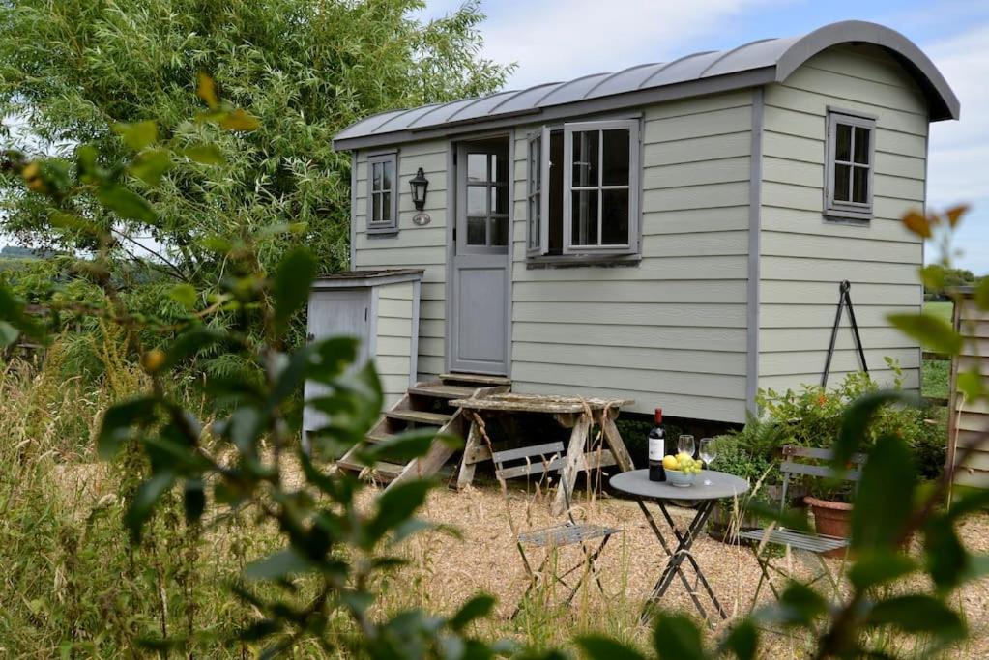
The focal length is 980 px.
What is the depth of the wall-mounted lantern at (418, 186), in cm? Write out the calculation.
Endpoints: (417, 169), (423, 210)
True span: about 36.6 cm
Span in pixels = sqrt((423 - 417)^2 + (210 - 169)^2) = 41 px
Distance = focal length * true span / span in pixels = 980 * 36.6 / 41 = 874.8 cm
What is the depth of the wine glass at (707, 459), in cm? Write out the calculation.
Endpoints: (707, 437), (707, 484)
True span: about 23.7 cm
Span in pixels = 484 - 437 = 47 px
Distance = focal length * true span / span in pixels = 980 * 23.7 / 47 = 494.2 cm
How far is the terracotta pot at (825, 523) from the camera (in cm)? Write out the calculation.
Endpoints: (828, 500), (828, 557)
True span: about 33.2 cm
Span in pixels = 557 - 500 = 57 px
Distance = focal length * true span / span in pixels = 980 * 33.2 / 57 = 570.8 cm
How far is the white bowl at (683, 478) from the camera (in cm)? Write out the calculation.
Endpoints: (665, 475), (697, 478)
True span: about 15.2 cm
Span in pixels = sqrt((697 - 665)^2 + (478 - 475)^2) = 32 px
Distance = focal length * true span / span in pixels = 980 * 15.2 / 32 = 465.5 cm
